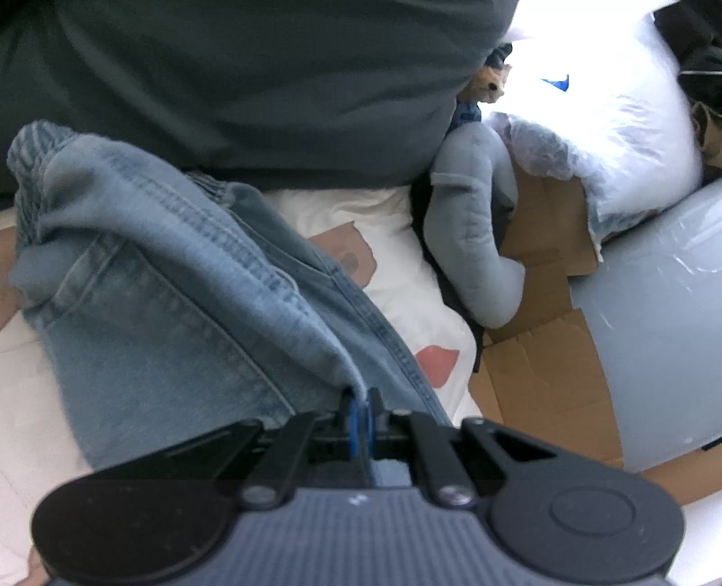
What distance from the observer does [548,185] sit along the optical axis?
477 millimetres

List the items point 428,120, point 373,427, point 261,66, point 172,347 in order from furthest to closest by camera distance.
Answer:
point 428,120, point 261,66, point 172,347, point 373,427

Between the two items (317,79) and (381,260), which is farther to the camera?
(381,260)

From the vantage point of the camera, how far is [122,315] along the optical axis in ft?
0.399

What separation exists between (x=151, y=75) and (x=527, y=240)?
1.938 feet

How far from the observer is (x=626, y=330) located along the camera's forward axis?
1.470 feet

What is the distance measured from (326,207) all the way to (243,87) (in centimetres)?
16.9

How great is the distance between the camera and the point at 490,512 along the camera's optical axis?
0.159 feet

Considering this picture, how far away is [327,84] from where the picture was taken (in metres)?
0.239

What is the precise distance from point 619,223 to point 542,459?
53.0cm

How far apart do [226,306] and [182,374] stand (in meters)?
0.040

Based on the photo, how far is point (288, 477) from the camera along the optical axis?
0.061m

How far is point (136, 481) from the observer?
0.169ft

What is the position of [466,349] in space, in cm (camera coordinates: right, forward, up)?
(14.4, 41.6, -5.9)

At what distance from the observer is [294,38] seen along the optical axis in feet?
0.626

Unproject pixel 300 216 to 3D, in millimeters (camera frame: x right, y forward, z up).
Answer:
(-60, 342, 94)

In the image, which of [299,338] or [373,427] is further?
[299,338]

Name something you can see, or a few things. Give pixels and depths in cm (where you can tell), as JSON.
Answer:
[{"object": "dark grey-green pillow", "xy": [253, 77], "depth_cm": 20.5}, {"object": "jeans", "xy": [190, 280]}, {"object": "pale grey-blue neck pillow", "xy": [474, 235], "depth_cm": 38.3}, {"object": "bedsheet", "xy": [397, 289], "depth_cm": 36.9}]
